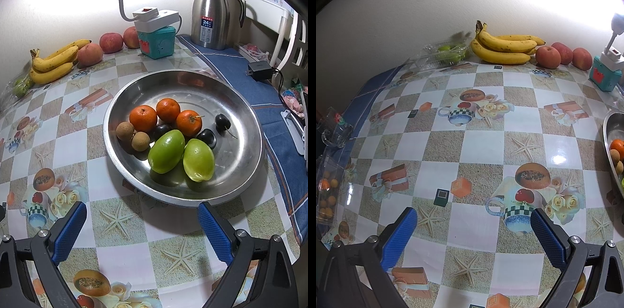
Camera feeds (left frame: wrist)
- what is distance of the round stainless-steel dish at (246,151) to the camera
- 18.4 cm
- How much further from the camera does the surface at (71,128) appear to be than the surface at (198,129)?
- 4.0 cm
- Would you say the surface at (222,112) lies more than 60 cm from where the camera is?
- Nope
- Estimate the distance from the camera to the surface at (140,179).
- 15.1 cm
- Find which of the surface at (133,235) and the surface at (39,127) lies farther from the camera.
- The surface at (39,127)
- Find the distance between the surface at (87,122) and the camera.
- 22.7 cm
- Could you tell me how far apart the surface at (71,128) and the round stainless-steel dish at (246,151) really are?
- 28.7 cm
